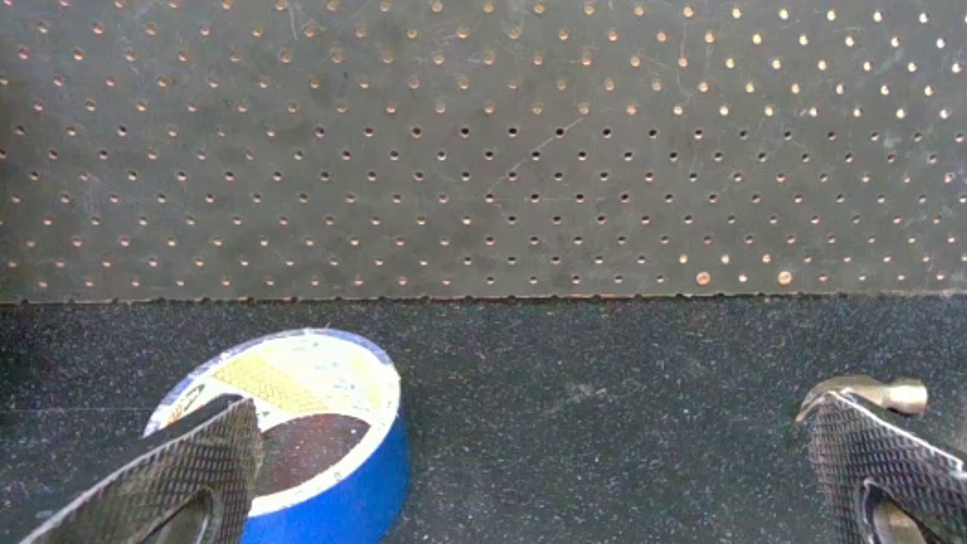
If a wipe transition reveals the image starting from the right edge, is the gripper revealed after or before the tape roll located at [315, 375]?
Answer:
before
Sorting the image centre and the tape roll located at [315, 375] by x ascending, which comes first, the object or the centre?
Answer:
the object
